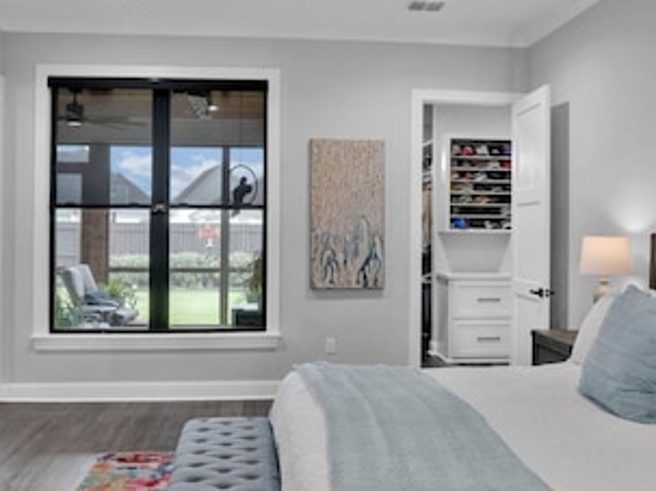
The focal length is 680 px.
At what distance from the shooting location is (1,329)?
15.6 feet

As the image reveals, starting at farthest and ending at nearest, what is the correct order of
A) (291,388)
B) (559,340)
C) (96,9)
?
(96,9), (559,340), (291,388)

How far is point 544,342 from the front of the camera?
3.83 m

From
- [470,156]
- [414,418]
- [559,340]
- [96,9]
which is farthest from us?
[470,156]

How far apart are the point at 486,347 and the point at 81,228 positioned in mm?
3653

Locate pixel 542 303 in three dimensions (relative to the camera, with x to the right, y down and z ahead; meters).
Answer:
(1.39, 0.37, 4.44)

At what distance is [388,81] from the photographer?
4.97 m

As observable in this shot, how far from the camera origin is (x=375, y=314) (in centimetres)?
500

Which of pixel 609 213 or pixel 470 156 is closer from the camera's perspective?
pixel 609 213

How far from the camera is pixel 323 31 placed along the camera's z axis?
4.85m

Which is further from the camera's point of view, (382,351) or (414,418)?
(382,351)

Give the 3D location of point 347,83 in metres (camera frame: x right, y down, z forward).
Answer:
(0.14, -1.19, 4.94)

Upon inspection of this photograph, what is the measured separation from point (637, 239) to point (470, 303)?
2.78m

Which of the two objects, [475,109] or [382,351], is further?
[475,109]

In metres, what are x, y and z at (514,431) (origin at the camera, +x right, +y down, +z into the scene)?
(0.59, 0.59, 2.19)

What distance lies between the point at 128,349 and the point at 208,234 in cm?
99

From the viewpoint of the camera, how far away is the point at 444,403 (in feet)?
7.88

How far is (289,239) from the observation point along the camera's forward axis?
4935mm

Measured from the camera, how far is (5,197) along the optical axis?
4741 mm

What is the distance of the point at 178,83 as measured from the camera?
193 inches

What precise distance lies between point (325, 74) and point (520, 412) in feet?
10.4

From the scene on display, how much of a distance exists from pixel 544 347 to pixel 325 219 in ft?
5.87

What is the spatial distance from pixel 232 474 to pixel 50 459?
1.91 m
